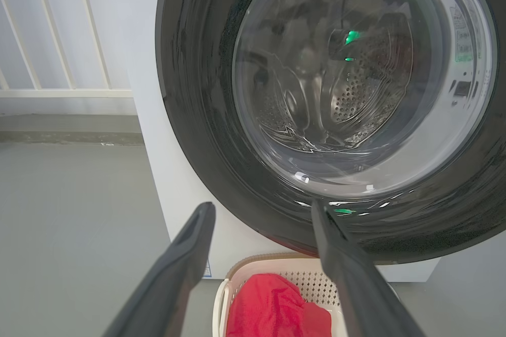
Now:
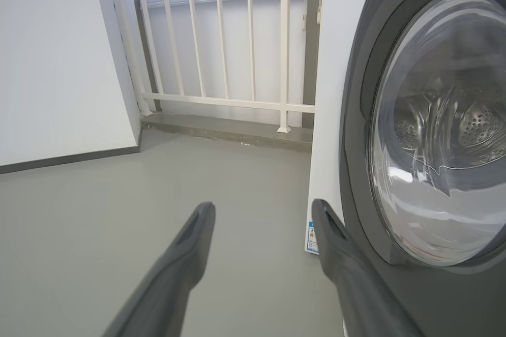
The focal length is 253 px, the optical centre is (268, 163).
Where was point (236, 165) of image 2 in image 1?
[92, 175]
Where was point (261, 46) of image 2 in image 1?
[104, 16]
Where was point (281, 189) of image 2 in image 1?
[153, 197]
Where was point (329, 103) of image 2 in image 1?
[154, 87]
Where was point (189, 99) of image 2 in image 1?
[17, 93]
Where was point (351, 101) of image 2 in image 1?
[178, 81]
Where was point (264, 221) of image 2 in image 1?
[128, 247]
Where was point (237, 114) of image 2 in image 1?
[94, 106]
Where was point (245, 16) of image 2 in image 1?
out of view
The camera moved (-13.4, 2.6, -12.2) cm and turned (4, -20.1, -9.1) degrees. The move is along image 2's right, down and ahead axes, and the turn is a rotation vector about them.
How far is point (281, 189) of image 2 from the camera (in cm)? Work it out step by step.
In image 1: (153, 197)
Lens distortion: small
Without the rotation = (153, 197) rotated by (-4, 20.1, 9.1) degrees = (243, 201)
Shift in x = 243 − 281 = -38 px
Pixels from centre = 243 − 268 = -25 px
Depth = (focal length × move right − pixels from centre × move ahead) ÷ shift = (253 × (-13.4) − (-25) × (-12.2)) ÷ (-38) = (-3390.2 − 305) ÷ (-38) = -3695.2 ÷ (-38) = 97.2 cm
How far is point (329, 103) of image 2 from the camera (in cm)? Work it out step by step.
In image 1: (154, 87)
Lens distortion: small
Without the rotation = (154, 87) rotated by (-4, 20.1, 9.1) degrees = (261, 102)
Shift in x = 261 − 329 = -68 px
Pixels from centre = 261 − 268 = -7 px
Depth = (focal length × move right − pixels from centre × move ahead) ÷ shift = (253 × (-13.4) − (-7) × (-12.2)) ÷ (-68) = (-3390.2 − 85.4) ÷ (-68) = -3475.6 ÷ (-68) = 51.1 cm
